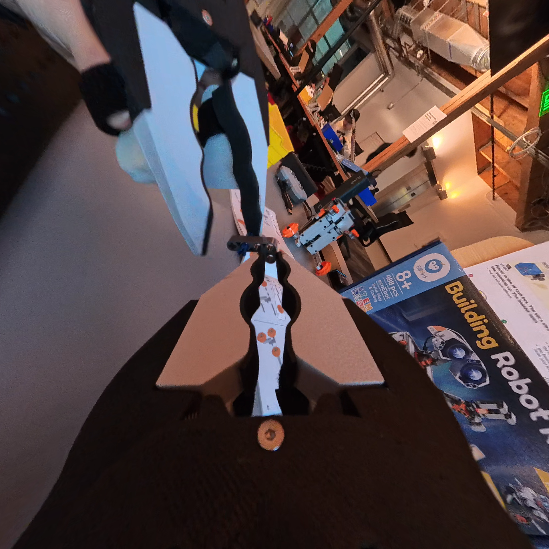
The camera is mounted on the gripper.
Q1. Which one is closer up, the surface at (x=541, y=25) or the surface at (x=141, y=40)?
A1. the surface at (x=141, y=40)

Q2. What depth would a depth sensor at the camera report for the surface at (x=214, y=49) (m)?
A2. 0.125 m

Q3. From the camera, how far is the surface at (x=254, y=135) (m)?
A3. 0.145 m

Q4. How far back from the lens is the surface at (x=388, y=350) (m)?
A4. 0.073 m

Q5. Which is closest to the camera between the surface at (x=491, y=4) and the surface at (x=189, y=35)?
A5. the surface at (x=189, y=35)

